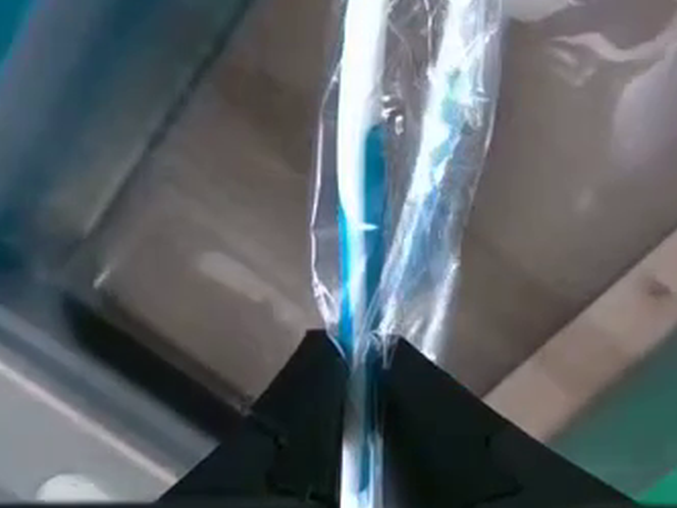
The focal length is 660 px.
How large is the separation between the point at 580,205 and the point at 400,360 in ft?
0.326

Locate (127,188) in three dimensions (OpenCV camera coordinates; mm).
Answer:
(-60, -19, 186)

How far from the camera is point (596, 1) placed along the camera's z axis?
150 mm

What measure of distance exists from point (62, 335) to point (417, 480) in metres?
0.164

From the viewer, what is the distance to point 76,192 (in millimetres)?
188

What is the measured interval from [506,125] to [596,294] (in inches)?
2.11

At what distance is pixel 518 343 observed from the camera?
19.0cm

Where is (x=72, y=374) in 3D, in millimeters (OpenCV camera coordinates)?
(-85, 39, 208)

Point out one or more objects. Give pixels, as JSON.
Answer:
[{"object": "wrapped blue toothbrush", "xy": [361, 247]}]

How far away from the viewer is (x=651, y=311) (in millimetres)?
181

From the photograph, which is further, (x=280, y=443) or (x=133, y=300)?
(x=133, y=300)

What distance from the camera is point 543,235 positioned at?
0.175 meters

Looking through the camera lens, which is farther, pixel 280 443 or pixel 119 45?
pixel 119 45

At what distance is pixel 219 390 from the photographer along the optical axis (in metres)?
0.212

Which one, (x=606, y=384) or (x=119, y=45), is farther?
(x=606, y=384)

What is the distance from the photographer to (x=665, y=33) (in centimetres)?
15.1

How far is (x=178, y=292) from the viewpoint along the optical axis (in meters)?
0.198

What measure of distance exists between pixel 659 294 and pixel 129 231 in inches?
5.83
